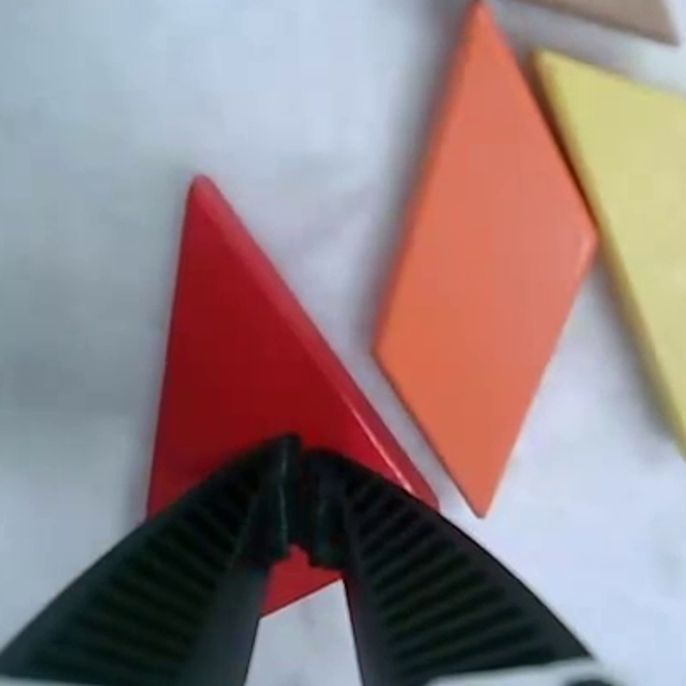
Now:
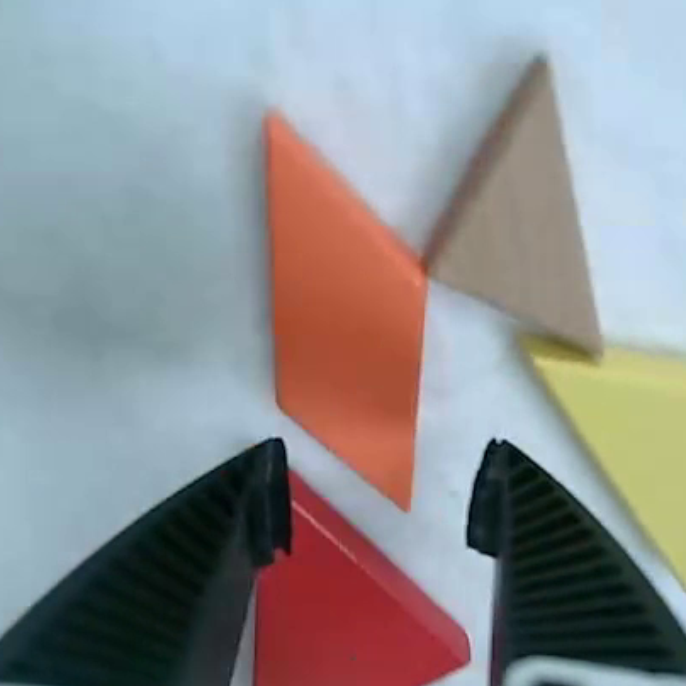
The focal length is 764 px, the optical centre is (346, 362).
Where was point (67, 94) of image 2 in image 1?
out of view
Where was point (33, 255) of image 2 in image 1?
out of view
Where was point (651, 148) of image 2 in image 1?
out of view
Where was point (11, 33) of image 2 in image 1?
out of view
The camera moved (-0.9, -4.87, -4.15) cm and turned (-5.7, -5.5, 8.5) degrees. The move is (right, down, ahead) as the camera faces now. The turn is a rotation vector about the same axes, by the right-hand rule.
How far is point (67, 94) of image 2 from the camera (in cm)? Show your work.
In image 1: out of view, so can't triangulate
Depth by eye ≈ 11.4 cm
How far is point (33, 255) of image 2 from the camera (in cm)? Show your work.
In image 1: out of view, so can't triangulate
Depth by eye ≈ 12.9 cm
